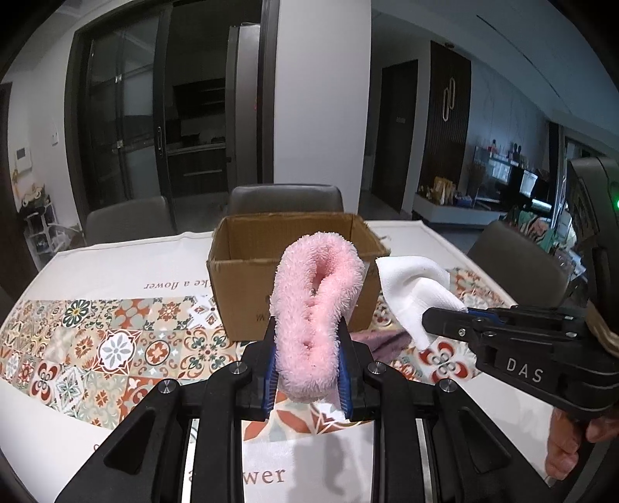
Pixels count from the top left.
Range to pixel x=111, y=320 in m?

0.35

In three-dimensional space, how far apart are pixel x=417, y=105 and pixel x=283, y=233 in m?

2.76

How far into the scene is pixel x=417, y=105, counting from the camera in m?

2.08

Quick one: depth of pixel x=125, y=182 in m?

1.26

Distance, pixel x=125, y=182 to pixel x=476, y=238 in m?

3.54

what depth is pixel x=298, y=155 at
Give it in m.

1.35

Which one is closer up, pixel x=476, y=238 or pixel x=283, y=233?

pixel x=283, y=233

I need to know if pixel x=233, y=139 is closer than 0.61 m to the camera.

no

